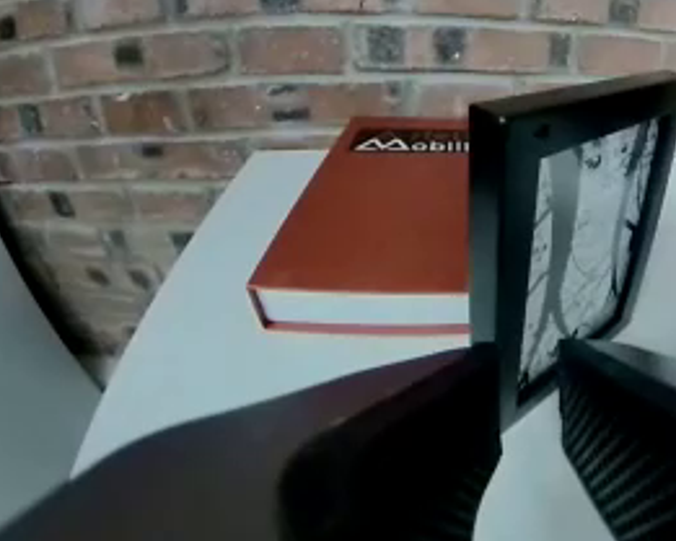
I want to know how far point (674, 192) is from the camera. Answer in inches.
Roughly 10.9 inches
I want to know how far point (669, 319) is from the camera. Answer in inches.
Roughly 7.5 inches
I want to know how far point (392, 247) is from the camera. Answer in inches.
Roughly 9.6 inches
